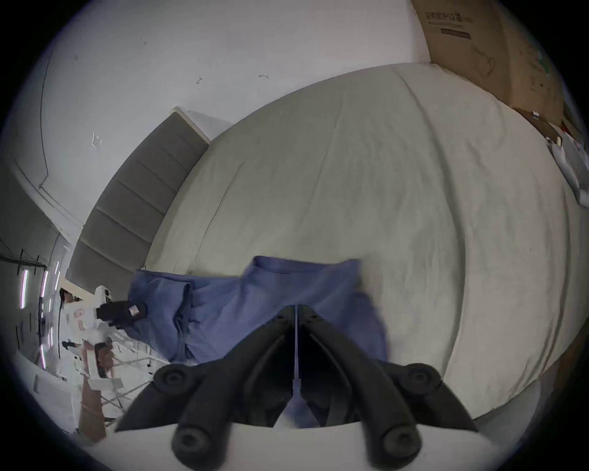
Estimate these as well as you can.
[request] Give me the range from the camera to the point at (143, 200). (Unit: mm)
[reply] about 620 mm
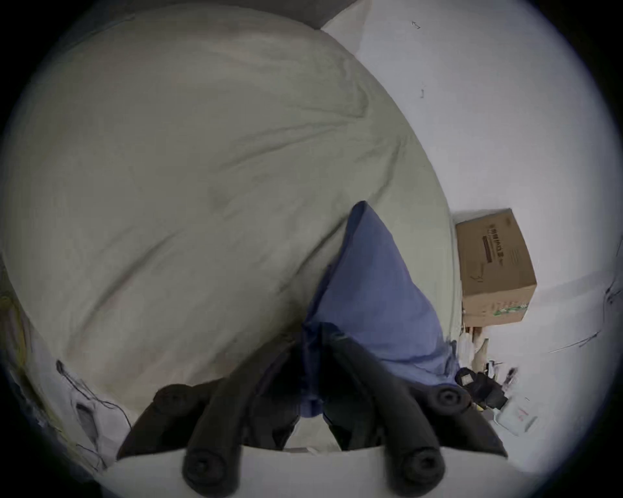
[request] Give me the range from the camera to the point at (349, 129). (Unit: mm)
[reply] about 201 mm
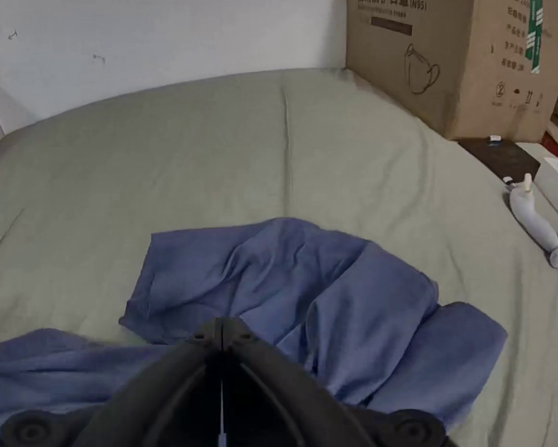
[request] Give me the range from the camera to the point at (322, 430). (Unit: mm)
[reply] about 52 mm
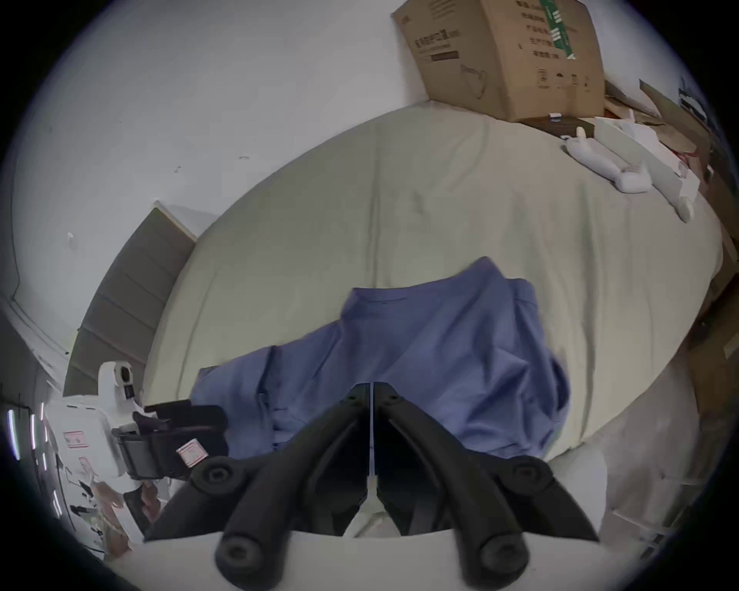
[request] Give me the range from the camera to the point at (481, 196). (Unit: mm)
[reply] about 274 mm
